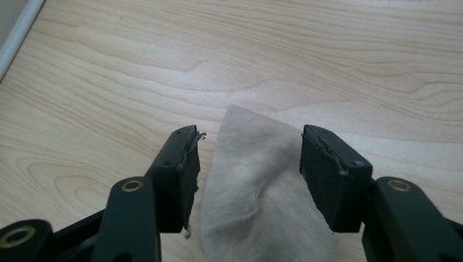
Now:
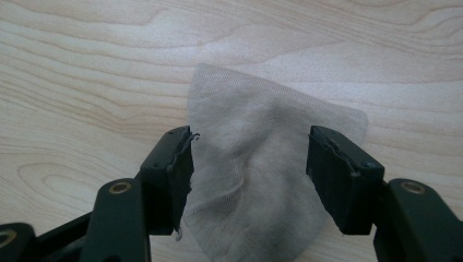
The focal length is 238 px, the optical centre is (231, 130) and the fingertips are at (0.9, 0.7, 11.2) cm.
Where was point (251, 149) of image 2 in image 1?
[267, 180]
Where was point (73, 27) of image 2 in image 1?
[130, 68]
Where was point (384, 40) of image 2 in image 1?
[387, 103]
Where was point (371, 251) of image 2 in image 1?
out of view
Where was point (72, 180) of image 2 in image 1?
[100, 194]
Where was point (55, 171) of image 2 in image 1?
[87, 185]
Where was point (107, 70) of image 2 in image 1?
[150, 103]
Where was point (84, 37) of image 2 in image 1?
[137, 76]
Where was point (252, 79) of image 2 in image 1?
[274, 121]
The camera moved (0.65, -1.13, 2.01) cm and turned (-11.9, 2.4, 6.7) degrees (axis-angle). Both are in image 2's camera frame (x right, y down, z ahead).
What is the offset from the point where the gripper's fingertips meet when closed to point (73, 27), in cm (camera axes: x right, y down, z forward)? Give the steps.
Match in image 1: (130, 68)
Lens distortion: small
Corrected for the turn = (130, 68) rotated by (11.9, -2.4, -6.7) degrees = (99, 24)
Parallax in x = 99 - 73 = 26 px
Pixels from centre = 99 - 231 = -132 px
Depth = (focal length * move right - pixels from centre * move ahead) / parallax = (238 * 0.65 - (-132) * 2.01) / 26 = (154.7 - (-265.32)) / 26 = 420.02 / 26 = 16.2 cm
Right of the camera = (x - centre x) * depth / focal length = (73 - 231) * 16.2 / 238 = -10.8 cm
Down from the camera = (y - centre y) * depth / focal length = (27 - 130) * 16.2 / 238 = -7.0 cm
From the fingertips = (right, down, depth) - fingertips = (-10.8, -7.0, 16.2) - (0.9, 0.7, 11.2) = (-11.7, -7.7, 5.0) cm
Between the fingers? no
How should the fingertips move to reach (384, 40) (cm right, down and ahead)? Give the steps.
Match in image 1: (387, 103)
Lens distortion: small
Corrected for the turn = (387, 103) rotated by (11.9, -2.4, -6.7) degrees = (374, 34)
Parallax in x = 374 - 384 = -10 px
Pixels from centre = 374 - 231 = 143 px
Depth = (focal length * move right - pixels from centre * move ahead) / parallax = (238 * 0.65 - 143 * 2.01) / (-10) = (154.7 - 287.43) / (-10) = -132.73 / (-10) = 13.3 cm
Right of the camera = (x - centre x) * depth / focal length = (384 - 231) * 13.3 / 238 = 8.6 cm
Down from the camera = (y - centre y) * depth / focal length = (40 - 130) * 13.3 / 238 = -5.0 cm
From the fingertips = (right, down, depth) - fingertips = (8.6, -5.0, 13.3) - (0.9, 0.7, 11.2) = (7.7, -5.7, 2.1) cm
Between the fingers? no
